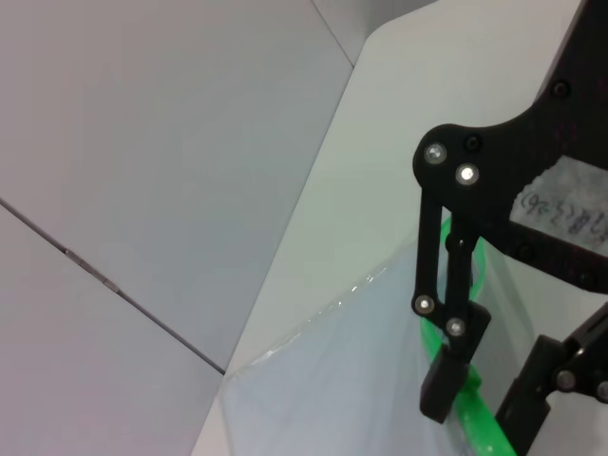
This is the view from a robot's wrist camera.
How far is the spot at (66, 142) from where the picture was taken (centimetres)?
38.0

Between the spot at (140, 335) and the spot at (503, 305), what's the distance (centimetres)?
24.2

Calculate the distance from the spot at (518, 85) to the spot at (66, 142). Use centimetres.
34.3

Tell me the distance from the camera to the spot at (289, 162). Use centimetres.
55.7

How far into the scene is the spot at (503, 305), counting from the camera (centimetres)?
34.1

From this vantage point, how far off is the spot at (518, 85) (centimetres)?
46.7

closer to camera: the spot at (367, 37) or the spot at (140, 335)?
spot at (140, 335)

